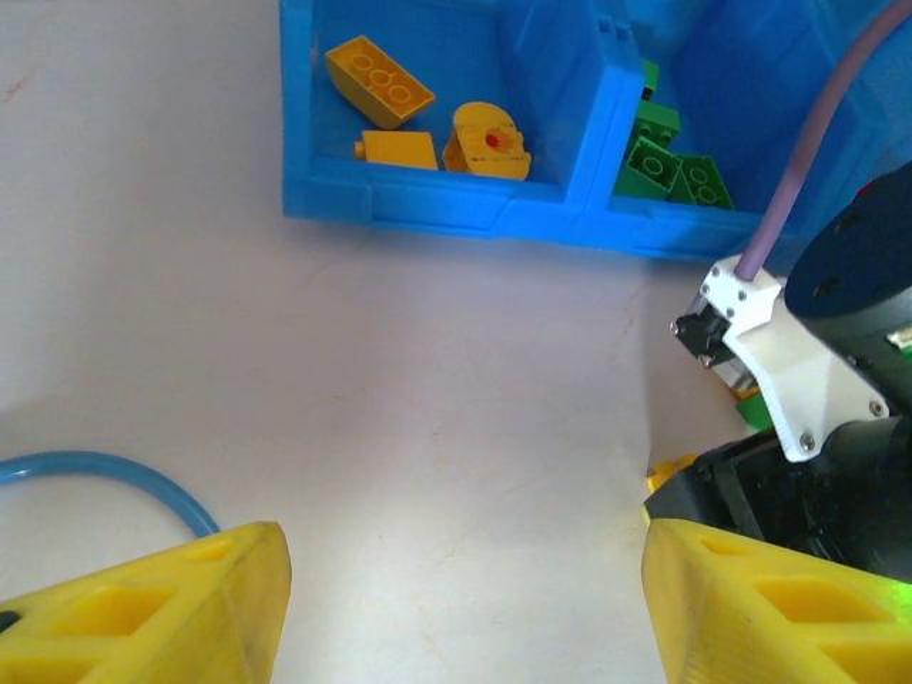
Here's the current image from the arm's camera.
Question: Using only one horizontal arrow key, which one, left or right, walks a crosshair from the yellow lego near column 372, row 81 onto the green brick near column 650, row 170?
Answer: Right

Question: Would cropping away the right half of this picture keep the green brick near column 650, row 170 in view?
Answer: No

